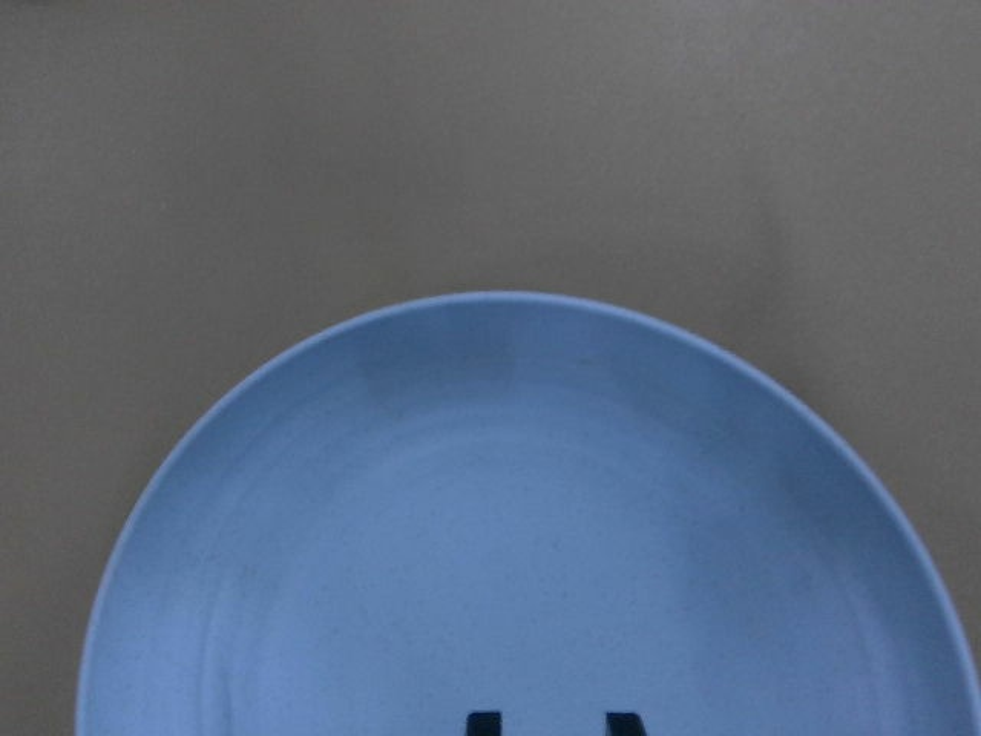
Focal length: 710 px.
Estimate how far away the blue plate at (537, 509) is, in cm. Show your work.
Actual size: about 19.9 cm
Opposite edges: (132, 514), (900, 514)
Size in pixels = 900 - 132 = 768 px
Distance from the camera = focal length * actual size / size in pixels = 710 * 19.9 / 768 = 18.4 cm
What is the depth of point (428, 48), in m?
0.225
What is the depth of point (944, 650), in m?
0.167
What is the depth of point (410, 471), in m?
0.206
